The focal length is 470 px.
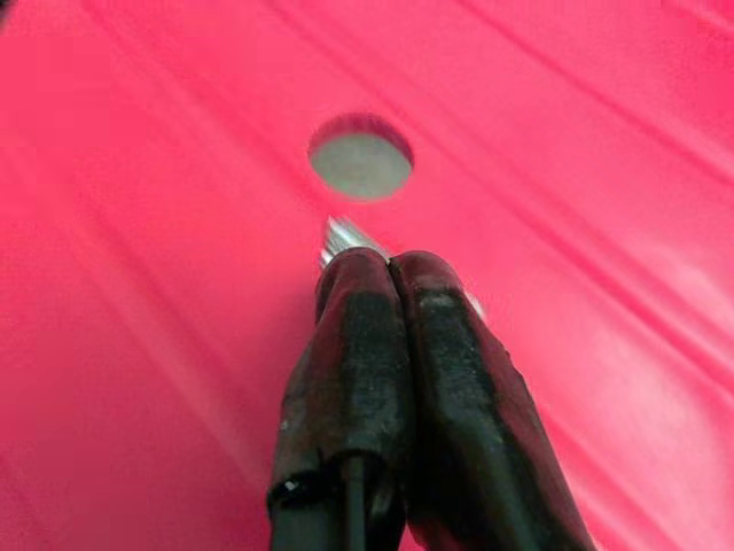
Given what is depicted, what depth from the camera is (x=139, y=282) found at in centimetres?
11.5

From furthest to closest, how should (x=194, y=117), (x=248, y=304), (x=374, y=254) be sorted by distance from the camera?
(x=194, y=117), (x=248, y=304), (x=374, y=254)

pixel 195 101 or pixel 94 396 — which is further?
pixel 195 101

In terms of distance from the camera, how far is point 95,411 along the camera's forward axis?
0.341 ft

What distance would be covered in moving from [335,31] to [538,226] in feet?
0.287

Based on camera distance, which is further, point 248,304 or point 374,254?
point 248,304

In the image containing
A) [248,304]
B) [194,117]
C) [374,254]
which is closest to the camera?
[374,254]

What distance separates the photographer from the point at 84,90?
0.140m

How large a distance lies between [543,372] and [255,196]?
0.276 ft

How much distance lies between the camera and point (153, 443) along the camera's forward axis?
0.331ft

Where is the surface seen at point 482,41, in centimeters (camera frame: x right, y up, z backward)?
(3.6, 7.0, -14.4)

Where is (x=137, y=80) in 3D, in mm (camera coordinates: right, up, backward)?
(-69, 57, -141)

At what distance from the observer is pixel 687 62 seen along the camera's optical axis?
0.140 meters

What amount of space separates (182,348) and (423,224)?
0.218 feet

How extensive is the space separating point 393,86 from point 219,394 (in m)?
0.098

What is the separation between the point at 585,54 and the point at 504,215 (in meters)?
0.063

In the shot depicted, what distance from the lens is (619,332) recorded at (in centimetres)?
10.9

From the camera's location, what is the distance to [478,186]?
125 millimetres

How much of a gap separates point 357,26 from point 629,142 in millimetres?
88

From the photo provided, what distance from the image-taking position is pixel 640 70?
5.48 inches

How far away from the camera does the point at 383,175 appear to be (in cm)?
12.9

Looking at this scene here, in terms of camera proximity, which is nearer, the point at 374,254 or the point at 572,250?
the point at 374,254

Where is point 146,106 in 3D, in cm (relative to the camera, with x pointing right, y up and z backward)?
(-6.5, 4.8, -13.7)
